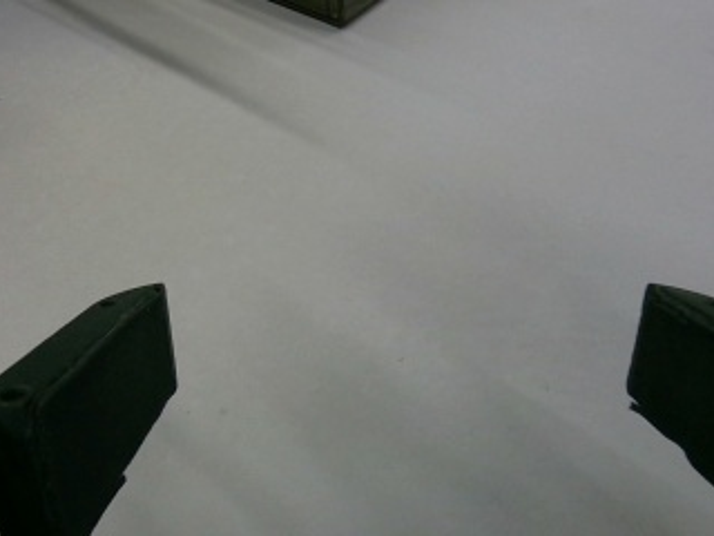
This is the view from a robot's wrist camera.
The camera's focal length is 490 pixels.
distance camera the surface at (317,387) about 13.0 centimetres
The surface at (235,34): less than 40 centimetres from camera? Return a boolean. true
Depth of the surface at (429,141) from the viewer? about 18.3 centimetres
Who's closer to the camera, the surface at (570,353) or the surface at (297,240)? the surface at (570,353)
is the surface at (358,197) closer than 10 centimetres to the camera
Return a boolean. false
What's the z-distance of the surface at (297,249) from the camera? about 15.6 centimetres
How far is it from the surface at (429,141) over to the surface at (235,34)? about 11.3 centimetres
